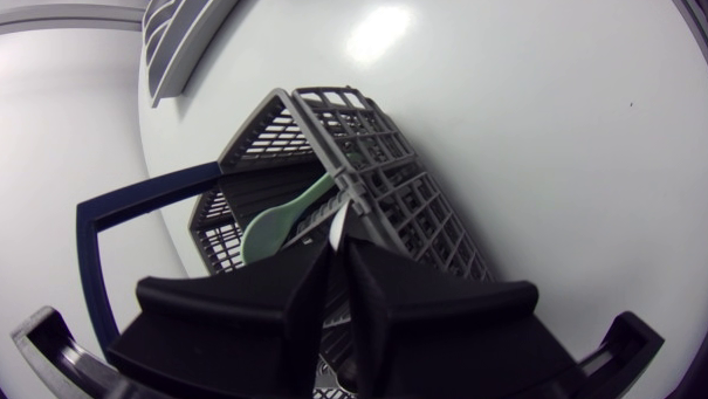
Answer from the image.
Ranking the spot at 379,54 and the flat utensil at pixel 281,222 by depth, the farther comes out as the spot at 379,54.
The range from the camera to the spot at 346,41 is 20.7 centimeters.
The photo places the spot at 370,76 at a depth of 20.6 centimeters.
Along the camera's viewing axis, the spot at 131,107 is 57.5 centimeters out.
